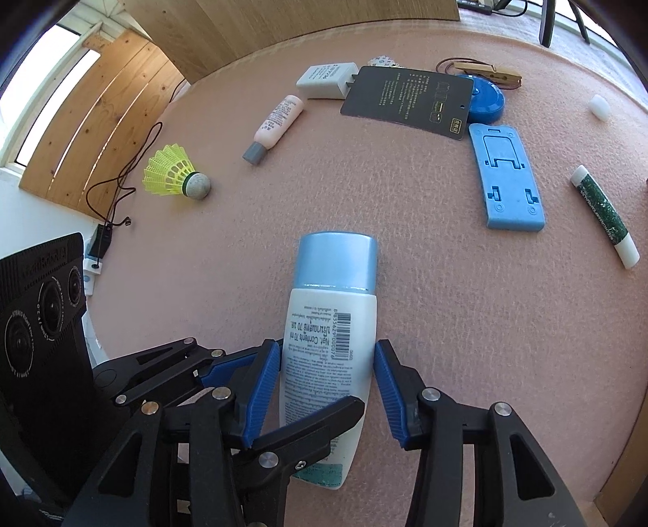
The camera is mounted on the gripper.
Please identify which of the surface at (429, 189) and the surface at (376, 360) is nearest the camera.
surface at (376, 360)

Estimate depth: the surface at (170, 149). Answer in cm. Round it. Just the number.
20

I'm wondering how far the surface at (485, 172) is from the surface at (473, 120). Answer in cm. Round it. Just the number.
5

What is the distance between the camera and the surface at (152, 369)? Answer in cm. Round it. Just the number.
11

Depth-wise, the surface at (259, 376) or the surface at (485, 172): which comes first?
surface at (259, 376)

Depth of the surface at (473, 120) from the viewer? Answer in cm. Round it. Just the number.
12

